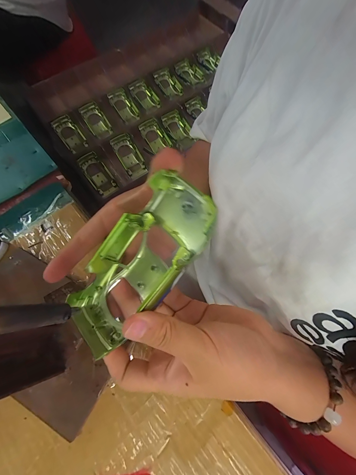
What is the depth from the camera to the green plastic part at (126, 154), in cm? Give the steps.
Opposite edges: (117, 136), (141, 176)
Actual size across the view ≈ 12.2 cm
Apparent size = √((141 − 117)² + (176 − 136)²) = 47 px
Focal length ≈ 220 px
Distance = focal length × actual size / apparent size = 220 × 12.2 / 47 = 57.1 cm
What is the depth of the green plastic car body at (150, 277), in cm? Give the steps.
Opposite edges: (207, 195), (91, 352)
Actual size across the view ≈ 14.2 cm
Apparent size = √((207 − 91)² + (352 − 195)²) = 195 px
Distance = focal length × actual size / apparent size = 220 × 14.2 / 195 = 16.0 cm
